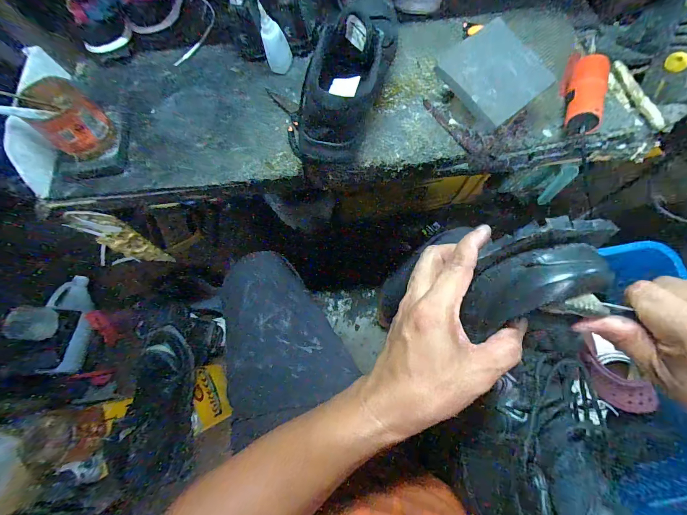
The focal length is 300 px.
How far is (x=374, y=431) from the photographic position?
0.218 meters

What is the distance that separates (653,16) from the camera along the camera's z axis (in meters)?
0.443

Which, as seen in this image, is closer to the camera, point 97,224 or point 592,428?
point 592,428

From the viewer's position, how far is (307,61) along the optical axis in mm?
502

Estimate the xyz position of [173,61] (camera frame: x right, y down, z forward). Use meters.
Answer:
(-0.290, -0.335, 0.519)

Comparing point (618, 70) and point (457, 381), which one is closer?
point (457, 381)

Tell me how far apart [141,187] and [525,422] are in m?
0.574

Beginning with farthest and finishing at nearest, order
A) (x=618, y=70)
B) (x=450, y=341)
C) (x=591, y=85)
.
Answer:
(x=618, y=70) → (x=591, y=85) → (x=450, y=341)

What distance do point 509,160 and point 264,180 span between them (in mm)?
370

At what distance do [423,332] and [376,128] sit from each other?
35.1cm

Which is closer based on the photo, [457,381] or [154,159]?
[457,381]

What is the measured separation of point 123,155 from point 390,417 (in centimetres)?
50.6

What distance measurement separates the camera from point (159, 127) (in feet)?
1.656

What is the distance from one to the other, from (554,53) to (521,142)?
0.758 feet

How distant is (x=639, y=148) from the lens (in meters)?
0.473

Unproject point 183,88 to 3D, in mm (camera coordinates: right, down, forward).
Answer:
(-277, -292, 527)

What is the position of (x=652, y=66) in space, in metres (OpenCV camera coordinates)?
(0.474, -0.292, 0.467)

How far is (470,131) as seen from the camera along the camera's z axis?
42.9cm

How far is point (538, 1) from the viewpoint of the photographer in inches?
19.77

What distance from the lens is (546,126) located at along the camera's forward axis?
443mm

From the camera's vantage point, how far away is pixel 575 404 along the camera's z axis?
0.222 metres

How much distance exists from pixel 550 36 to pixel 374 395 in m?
0.656

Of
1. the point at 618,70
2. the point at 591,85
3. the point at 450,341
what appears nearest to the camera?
the point at 450,341
